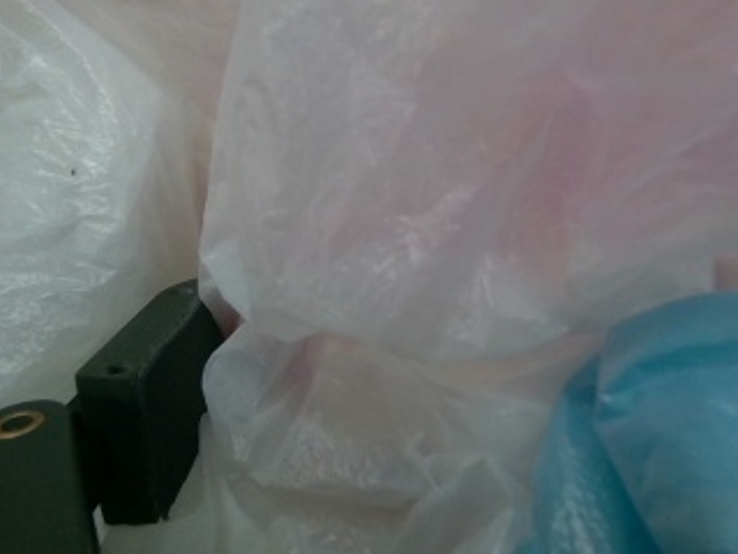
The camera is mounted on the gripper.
distance from the bag seen at (430, 174) to the point at (164, 407)	5.9 centimetres
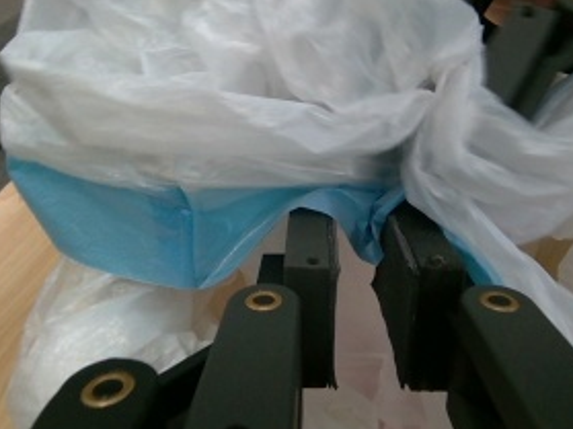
distance from the point at (126, 171) to the point at (85, 157)	1.0 centimetres
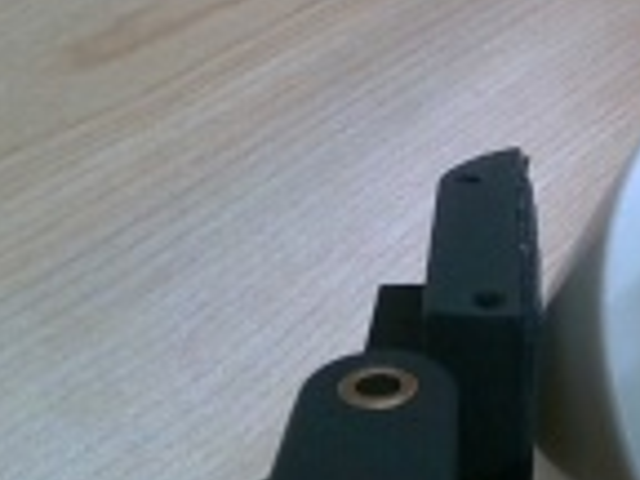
distance from the point at (406, 242) to the point at (628, 313)	11.0 centimetres
